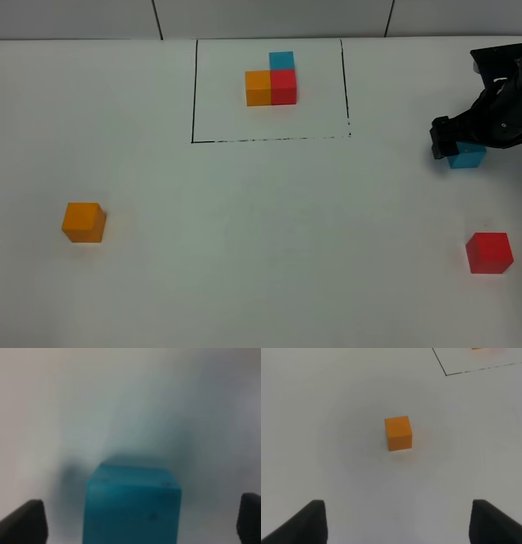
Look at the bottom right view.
In a straight line, how far is the orange cube seen at 398,432 from the fingertips? No need to be exact. Answer: That's about 26 cm.
